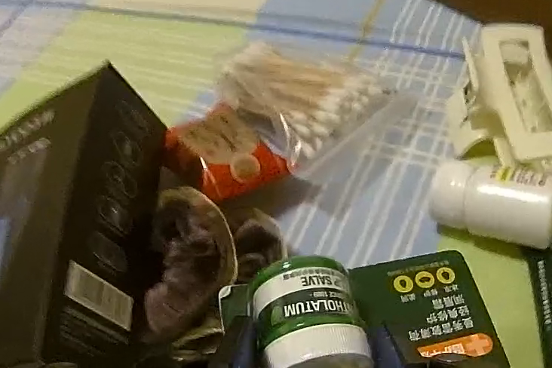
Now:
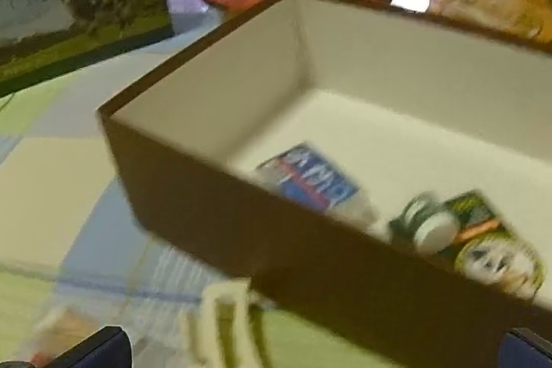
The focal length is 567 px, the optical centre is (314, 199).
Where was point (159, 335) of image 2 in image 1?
[408, 90]
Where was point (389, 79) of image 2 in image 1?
out of view
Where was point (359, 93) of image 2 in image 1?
out of view
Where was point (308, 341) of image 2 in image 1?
out of view
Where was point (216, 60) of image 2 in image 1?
out of view
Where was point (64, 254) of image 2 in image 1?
out of view
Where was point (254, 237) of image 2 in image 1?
out of view
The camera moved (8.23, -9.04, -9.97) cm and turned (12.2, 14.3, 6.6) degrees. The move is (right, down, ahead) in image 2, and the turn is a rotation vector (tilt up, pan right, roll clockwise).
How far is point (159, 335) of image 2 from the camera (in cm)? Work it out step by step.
In image 1: (408, 90)
Lens distortion: too large to triangulate
Depth by eye: about 38.0 cm
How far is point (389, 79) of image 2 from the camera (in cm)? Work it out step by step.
In image 1: out of view, so can't triangulate
Depth by eye: about 52.2 cm
